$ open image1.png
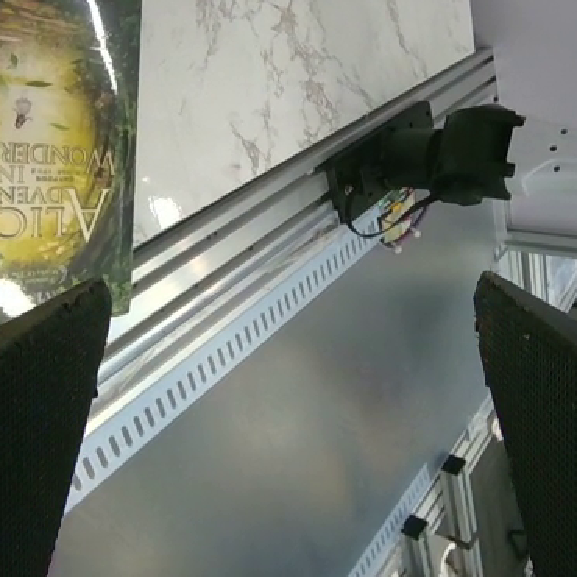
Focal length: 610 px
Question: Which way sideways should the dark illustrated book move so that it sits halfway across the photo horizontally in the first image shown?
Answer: Right.

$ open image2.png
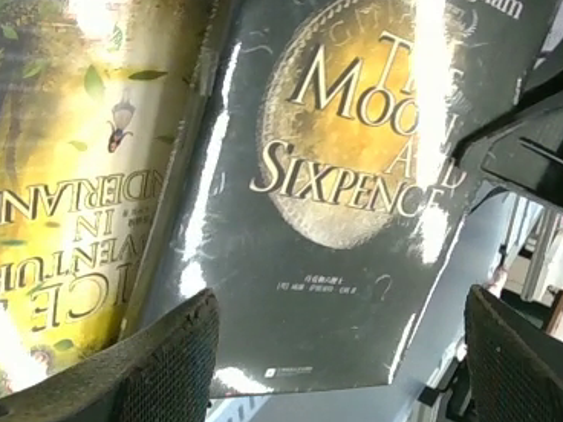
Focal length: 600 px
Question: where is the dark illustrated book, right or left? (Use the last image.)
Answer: Right.

